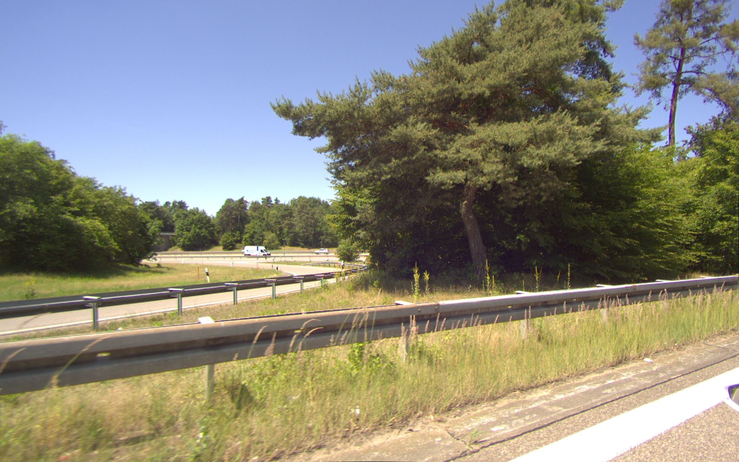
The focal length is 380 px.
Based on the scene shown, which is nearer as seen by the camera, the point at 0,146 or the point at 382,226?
the point at 382,226

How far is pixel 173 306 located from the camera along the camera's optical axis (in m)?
11.5

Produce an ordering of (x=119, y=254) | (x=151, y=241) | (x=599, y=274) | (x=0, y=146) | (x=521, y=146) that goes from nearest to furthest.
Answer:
(x=521, y=146) < (x=599, y=274) < (x=0, y=146) < (x=119, y=254) < (x=151, y=241)

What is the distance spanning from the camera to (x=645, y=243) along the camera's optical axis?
13381 mm

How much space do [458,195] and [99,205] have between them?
132 ft

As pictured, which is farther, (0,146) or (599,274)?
(0,146)

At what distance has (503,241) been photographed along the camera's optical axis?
13107 mm

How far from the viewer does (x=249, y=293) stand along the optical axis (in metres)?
14.9

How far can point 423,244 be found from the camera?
1399cm

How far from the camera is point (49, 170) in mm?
33172

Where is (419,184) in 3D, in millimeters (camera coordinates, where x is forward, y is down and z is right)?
(13457, -1697, 1686)

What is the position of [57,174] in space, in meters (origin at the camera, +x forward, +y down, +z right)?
(33.43, -4.99, -27.74)

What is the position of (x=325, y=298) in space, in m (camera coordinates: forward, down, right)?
(9.52, 1.57, -1.17)

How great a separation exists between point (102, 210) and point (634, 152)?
4493cm

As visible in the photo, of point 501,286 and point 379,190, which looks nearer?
point 501,286

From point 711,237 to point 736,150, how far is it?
379 cm

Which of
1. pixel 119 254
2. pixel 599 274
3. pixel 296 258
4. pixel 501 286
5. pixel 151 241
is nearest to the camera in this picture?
pixel 501 286

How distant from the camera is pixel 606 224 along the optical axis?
40.5 feet

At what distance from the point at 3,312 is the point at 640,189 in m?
17.1

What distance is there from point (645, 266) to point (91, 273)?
124 feet

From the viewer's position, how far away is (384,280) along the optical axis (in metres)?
12.4

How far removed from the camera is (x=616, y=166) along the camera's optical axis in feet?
47.9

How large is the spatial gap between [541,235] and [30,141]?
35915mm
